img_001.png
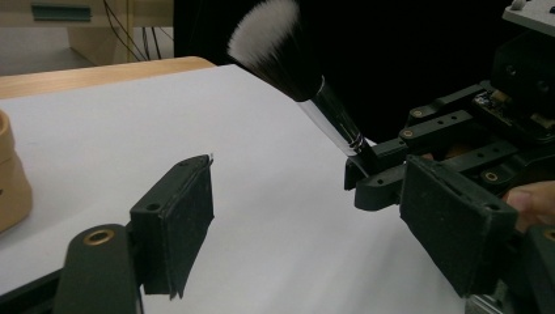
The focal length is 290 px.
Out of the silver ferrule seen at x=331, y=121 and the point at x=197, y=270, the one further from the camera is the point at x=197, y=270.
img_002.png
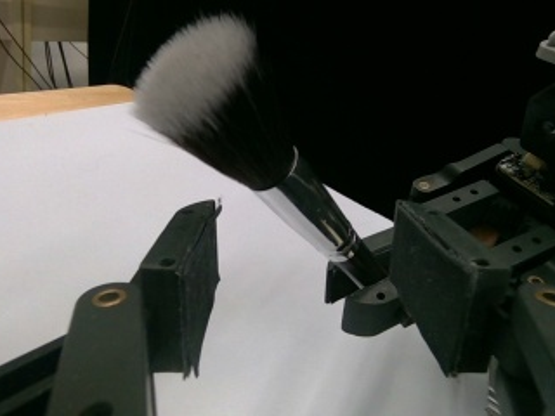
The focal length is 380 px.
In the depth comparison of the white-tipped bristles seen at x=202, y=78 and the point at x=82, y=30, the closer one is the white-tipped bristles seen at x=202, y=78.
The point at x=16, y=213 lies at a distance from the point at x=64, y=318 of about 0.107 m.
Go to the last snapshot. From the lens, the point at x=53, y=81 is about 1.612 m away.
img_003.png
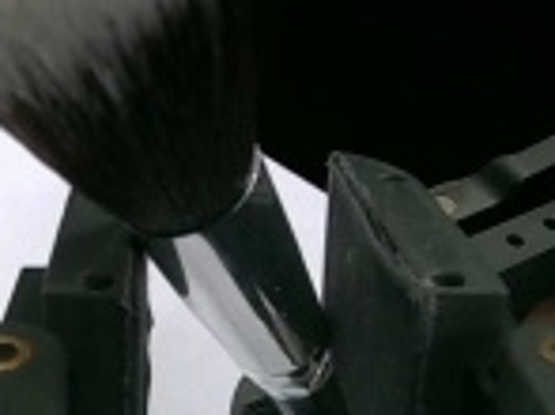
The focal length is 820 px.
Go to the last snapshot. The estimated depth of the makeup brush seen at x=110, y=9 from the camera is 0.066 m.
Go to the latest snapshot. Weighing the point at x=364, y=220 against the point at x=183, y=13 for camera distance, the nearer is the point at x=183, y=13.
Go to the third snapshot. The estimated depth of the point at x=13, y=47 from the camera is 0.066 m.
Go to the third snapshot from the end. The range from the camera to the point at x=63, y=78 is 0.414 m.
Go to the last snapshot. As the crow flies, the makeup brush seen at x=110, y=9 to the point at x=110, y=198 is 0.019 m.
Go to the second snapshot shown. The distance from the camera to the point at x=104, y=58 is 1.326 m.
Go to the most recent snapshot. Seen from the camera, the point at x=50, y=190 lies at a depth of 0.362 m.
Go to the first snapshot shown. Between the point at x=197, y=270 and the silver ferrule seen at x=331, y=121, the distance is 0.170 m.
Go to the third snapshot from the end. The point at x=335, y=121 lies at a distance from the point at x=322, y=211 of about 0.212 m.
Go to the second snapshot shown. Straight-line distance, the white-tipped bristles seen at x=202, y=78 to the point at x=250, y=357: 0.221 m.
